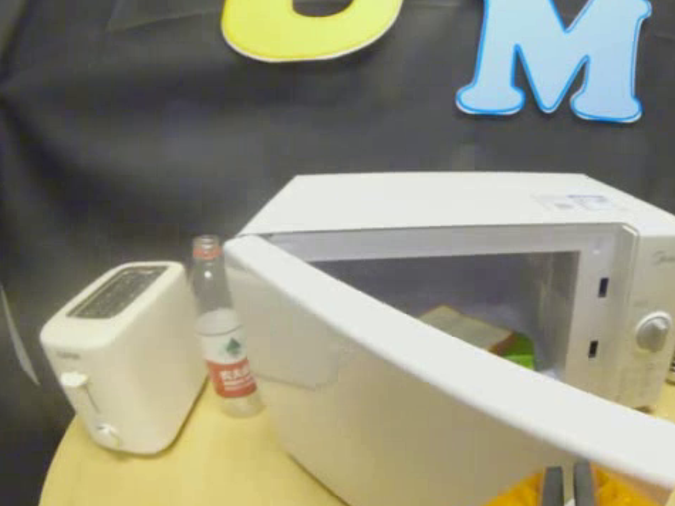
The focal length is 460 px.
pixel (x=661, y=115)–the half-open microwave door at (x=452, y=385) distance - 86.0 centimeters
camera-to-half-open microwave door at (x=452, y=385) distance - 16.2 centimeters
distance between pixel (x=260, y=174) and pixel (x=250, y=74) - 18.2 centimeters
